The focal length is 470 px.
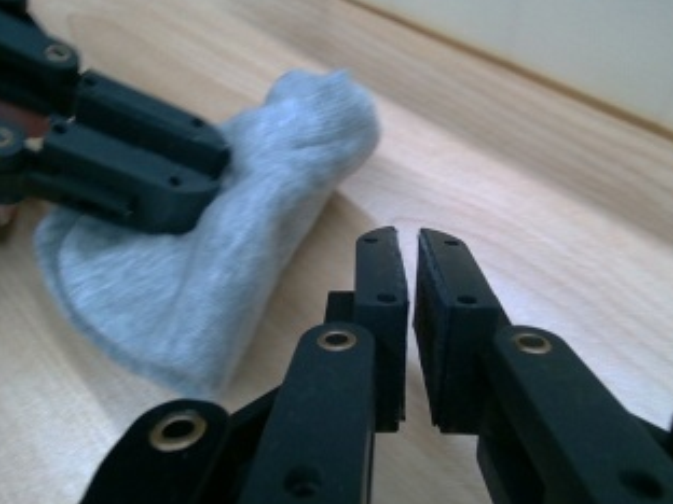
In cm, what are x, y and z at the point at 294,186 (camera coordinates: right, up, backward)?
(-0.8, 1.4, -9.8)

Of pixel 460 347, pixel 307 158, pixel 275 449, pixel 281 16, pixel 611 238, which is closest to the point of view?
pixel 275 449

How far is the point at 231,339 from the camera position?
0.321ft

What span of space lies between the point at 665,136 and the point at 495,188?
0.06 metres

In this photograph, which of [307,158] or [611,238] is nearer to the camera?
[307,158]

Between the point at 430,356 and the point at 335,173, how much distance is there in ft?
0.15

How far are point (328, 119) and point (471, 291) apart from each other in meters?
0.05

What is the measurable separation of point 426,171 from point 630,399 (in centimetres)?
8.8

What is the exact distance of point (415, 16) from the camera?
19.1cm

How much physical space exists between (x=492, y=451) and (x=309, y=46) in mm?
180

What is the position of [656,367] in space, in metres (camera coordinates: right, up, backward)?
(0.079, -0.028, -0.109)

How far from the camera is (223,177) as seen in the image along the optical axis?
5.17 inches

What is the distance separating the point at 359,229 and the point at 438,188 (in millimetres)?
30

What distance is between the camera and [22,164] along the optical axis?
0.359 feet

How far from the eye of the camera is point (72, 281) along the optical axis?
120mm

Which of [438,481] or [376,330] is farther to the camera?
[438,481]

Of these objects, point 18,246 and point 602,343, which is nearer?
point 602,343

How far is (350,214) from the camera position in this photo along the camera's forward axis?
14.7 centimetres

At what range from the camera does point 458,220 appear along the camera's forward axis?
0.463 ft

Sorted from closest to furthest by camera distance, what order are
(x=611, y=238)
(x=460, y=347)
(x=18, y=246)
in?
(x=460, y=347) < (x=611, y=238) < (x=18, y=246)

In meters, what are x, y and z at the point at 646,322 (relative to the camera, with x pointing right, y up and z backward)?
(0.080, -0.018, -0.116)

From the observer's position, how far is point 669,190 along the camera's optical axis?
0.451 ft

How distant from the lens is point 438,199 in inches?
5.76
